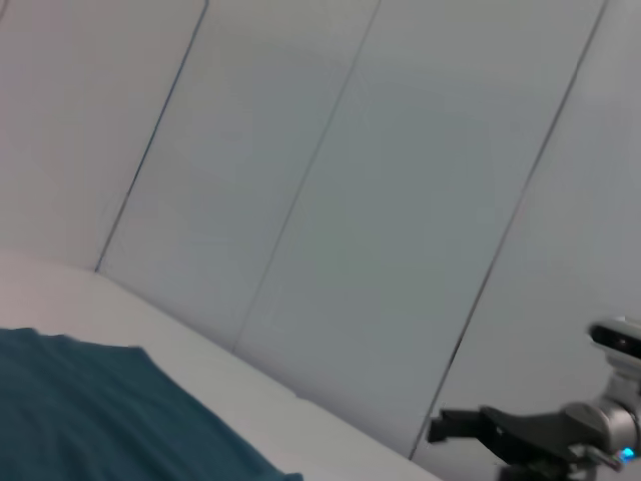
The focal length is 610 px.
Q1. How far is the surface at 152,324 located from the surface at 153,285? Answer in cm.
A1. Around 17.5 centimetres

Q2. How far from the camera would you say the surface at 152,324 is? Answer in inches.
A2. Around 42.4 inches

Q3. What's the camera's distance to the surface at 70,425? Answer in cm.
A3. Around 56.0 centimetres

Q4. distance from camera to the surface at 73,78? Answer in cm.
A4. Around 111.7 centimetres

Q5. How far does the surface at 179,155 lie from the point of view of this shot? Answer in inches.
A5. Around 49.9 inches

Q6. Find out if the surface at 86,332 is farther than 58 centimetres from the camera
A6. Yes

